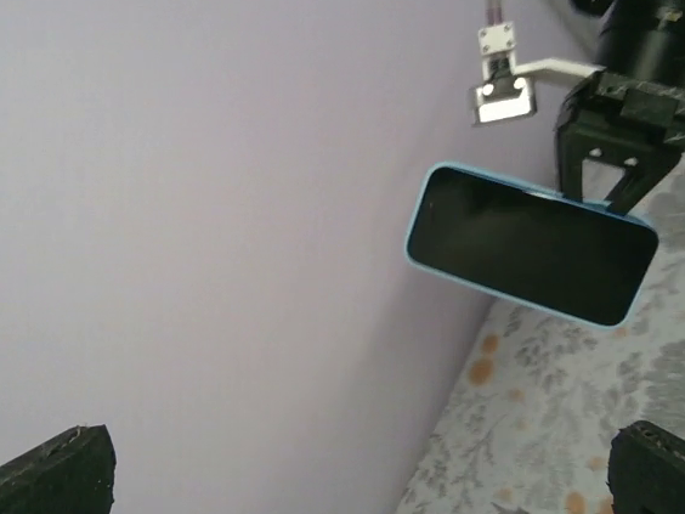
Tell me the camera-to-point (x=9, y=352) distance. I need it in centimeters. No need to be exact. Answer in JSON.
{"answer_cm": 45}
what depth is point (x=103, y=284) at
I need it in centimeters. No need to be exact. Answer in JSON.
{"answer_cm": 49}
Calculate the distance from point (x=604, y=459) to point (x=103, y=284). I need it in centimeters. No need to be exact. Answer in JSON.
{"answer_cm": 51}
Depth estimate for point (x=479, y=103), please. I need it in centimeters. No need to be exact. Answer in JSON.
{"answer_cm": 32}
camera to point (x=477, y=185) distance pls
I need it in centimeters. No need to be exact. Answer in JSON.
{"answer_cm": 33}
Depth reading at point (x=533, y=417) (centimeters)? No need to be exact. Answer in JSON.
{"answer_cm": 59}
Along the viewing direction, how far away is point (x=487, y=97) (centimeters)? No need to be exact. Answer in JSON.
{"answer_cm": 32}
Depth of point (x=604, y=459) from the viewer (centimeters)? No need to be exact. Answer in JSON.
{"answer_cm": 50}
